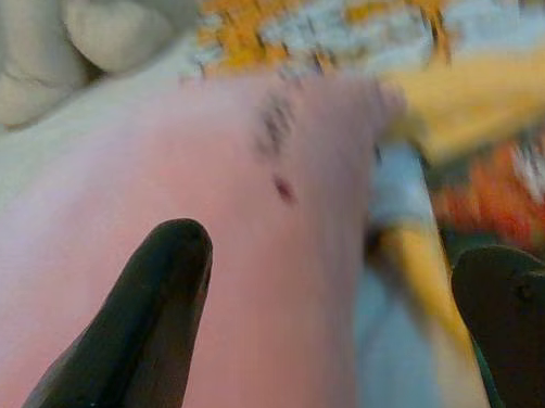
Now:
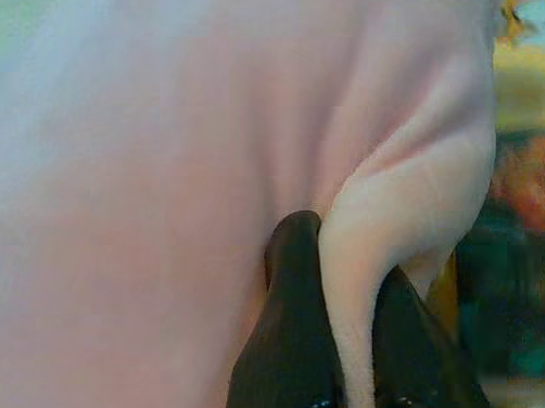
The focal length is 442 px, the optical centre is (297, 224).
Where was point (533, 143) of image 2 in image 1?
[497, 148]
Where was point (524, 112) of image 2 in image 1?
[478, 123]
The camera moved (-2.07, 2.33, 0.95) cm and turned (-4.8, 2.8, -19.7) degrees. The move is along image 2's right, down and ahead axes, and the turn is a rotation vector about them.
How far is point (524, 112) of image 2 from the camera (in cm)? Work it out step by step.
In image 1: (478, 123)
Lens distortion: small
Without the rotation = (478, 123) rotated by (4.8, -2.8, 19.7) degrees = (486, 150)
Parallax in x = 486 − 524 = -38 px
Pixels from centre = 486 − 297 = 189 px
Depth = (focal length × move right − pixels from centre × move ahead) ÷ parallax = (442 × (-2.07) − 189 × 0.95) ÷ (-38) = (-914.94 − 179.55) ÷ (-38) = -1094.49 ÷ (-38) = 28.8 cm
